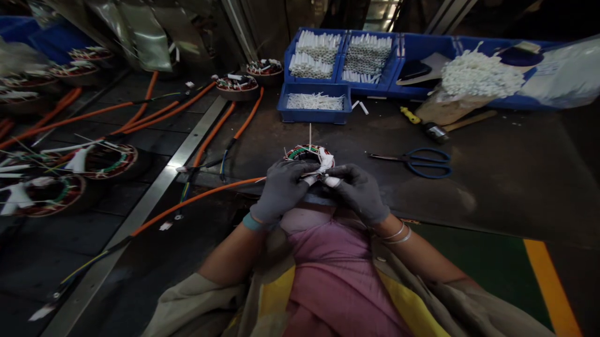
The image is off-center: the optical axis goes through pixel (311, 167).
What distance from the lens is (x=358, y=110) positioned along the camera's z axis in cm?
45.5

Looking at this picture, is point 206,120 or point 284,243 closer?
point 284,243

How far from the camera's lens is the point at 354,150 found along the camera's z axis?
39.6cm

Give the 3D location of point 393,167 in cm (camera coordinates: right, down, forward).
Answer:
(21.2, 0.0, 37.8)

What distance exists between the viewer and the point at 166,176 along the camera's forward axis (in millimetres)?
376

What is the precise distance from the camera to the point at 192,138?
421 millimetres

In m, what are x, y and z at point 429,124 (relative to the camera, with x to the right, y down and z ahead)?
(0.324, -0.156, 0.401)

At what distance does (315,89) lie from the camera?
1.414ft

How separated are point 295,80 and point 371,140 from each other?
1.085 feet

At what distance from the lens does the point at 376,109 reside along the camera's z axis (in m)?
0.46

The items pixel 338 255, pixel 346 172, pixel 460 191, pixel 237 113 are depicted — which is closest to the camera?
pixel 346 172

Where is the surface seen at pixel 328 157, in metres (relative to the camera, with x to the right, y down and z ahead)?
(0.038, -0.028, 0.322)

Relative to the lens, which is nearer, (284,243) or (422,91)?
(284,243)

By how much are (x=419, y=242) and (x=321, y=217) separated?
0.817 feet

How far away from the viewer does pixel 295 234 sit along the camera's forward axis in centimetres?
39.0

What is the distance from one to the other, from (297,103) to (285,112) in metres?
0.08

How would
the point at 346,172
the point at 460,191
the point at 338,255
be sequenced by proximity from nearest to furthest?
the point at 346,172, the point at 338,255, the point at 460,191

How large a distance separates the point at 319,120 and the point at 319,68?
202mm

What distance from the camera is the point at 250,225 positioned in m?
0.23

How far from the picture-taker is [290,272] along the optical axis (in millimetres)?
212

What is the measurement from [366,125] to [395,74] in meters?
0.19

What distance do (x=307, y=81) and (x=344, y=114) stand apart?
182mm

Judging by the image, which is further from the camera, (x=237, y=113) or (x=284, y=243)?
(x=237, y=113)
